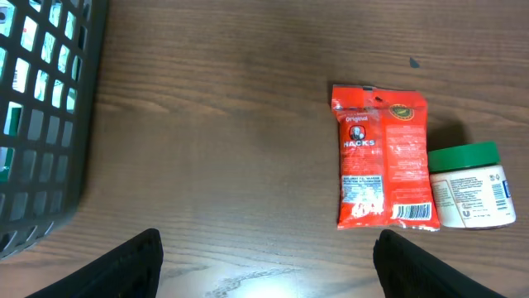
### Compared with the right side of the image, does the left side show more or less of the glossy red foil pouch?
less

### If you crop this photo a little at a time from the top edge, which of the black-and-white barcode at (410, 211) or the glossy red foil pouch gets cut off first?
the glossy red foil pouch

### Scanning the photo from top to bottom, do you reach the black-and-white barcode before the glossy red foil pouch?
no

